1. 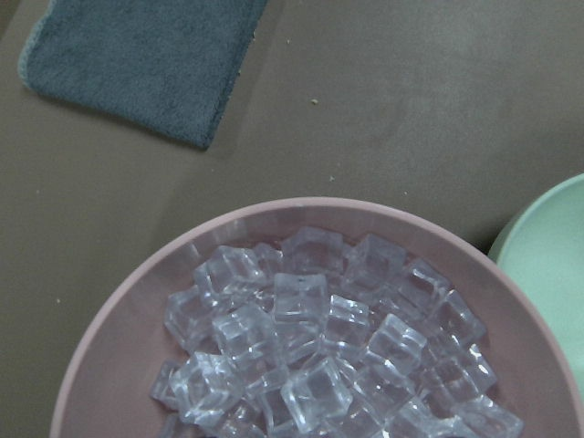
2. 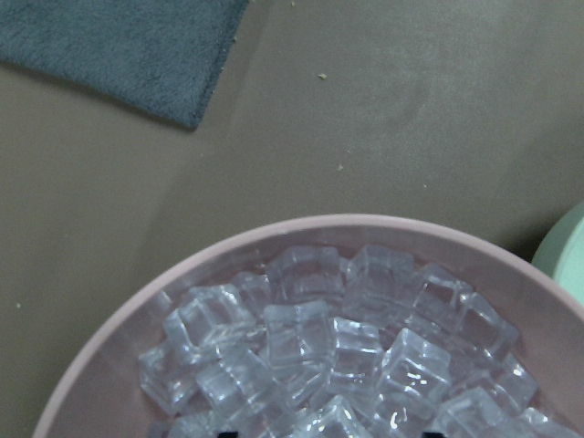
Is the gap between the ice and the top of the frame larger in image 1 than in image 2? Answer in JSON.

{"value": "yes"}

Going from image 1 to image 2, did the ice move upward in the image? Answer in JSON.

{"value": "yes"}

